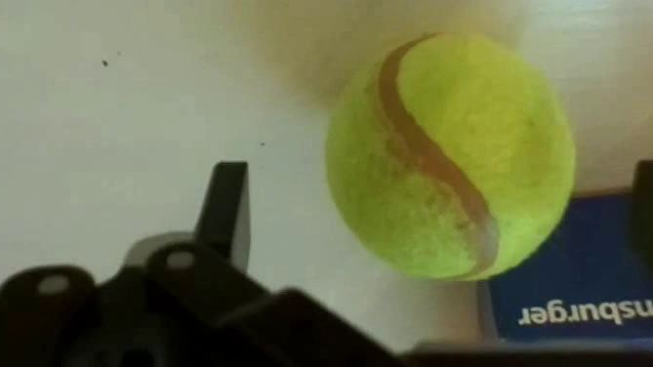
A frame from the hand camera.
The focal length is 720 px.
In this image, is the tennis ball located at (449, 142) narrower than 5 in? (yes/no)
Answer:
yes
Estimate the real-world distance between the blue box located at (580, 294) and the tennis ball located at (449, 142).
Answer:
9.0 cm
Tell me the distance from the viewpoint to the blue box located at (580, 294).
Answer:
21.3 cm
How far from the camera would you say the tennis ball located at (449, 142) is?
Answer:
15.7 cm
